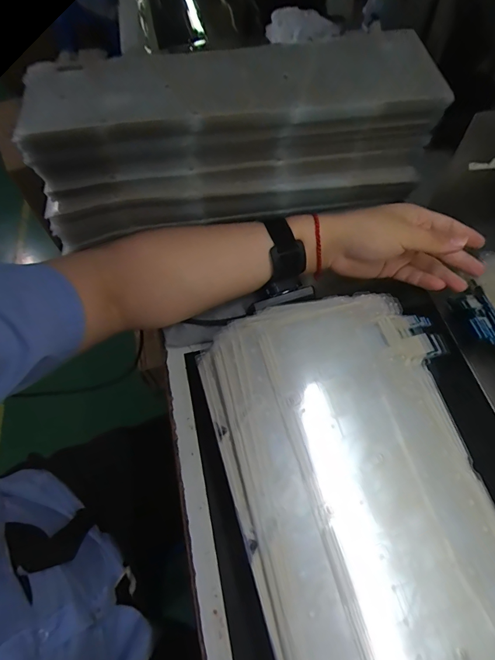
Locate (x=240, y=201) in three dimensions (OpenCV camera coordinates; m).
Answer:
(-0.009, -0.154, 0.441)

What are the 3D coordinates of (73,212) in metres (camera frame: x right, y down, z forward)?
(-0.199, -0.134, 0.421)

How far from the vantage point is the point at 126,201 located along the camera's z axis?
1.373ft

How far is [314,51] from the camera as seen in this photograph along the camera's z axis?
456 mm

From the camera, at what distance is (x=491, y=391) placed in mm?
388

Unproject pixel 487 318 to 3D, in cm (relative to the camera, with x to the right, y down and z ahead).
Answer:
(23.9, -1.1, 36.7)

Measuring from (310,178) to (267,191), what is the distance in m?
0.055

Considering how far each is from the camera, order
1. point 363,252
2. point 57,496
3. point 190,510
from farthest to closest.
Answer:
point 57,496 > point 363,252 > point 190,510

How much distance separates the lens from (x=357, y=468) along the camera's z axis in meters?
0.293

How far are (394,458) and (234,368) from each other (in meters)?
0.153

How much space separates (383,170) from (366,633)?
1.517 feet

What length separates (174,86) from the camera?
0.434 meters

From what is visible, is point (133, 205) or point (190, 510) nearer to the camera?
point (190, 510)

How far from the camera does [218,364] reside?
34.6cm

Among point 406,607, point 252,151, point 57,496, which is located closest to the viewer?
point 406,607

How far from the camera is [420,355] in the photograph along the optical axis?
0.342m

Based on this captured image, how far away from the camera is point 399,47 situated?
1.379 ft

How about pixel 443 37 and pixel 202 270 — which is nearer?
pixel 202 270

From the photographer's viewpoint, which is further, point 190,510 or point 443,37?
point 443,37

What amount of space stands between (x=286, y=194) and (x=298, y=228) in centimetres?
9.4

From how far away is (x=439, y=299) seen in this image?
1.386ft

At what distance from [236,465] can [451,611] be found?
0.175 meters

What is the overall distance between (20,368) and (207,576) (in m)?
0.225
